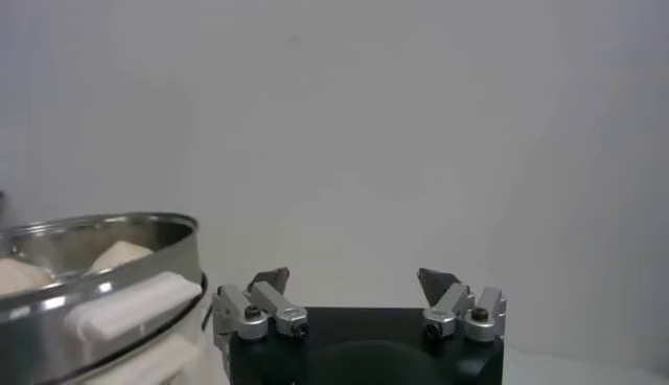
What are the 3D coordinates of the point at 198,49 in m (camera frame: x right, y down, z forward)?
(-0.238, -0.244, 0.576)

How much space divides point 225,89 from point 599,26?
52.1 centimetres

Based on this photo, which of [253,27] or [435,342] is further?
[253,27]

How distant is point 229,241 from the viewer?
61.3cm

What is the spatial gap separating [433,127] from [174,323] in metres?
0.384

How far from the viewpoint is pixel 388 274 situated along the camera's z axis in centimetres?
52.6

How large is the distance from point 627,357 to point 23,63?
3.888 ft

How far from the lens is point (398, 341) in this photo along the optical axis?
14.3 centimetres

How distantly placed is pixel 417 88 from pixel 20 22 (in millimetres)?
831

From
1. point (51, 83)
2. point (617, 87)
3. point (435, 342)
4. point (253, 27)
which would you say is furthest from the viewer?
point (51, 83)

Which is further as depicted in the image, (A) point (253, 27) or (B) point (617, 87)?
(A) point (253, 27)

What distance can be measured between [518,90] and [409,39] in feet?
0.516

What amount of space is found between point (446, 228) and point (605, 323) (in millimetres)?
233

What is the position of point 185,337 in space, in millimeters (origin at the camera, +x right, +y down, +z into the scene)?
(-148, 138, 328)

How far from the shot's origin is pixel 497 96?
1.435 feet

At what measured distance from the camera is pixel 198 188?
618 mm

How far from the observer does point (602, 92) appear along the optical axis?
0.401 meters

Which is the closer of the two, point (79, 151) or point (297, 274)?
point (297, 274)

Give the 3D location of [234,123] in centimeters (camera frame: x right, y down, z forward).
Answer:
(-17.4, -11.7, 57.2)

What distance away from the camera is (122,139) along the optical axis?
0.660 m

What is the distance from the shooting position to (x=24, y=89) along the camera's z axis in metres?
0.733

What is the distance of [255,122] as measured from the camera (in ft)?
1.834

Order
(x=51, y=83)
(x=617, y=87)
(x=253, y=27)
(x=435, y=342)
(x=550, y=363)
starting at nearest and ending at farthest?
1. (x=435, y=342)
2. (x=617, y=87)
3. (x=550, y=363)
4. (x=253, y=27)
5. (x=51, y=83)
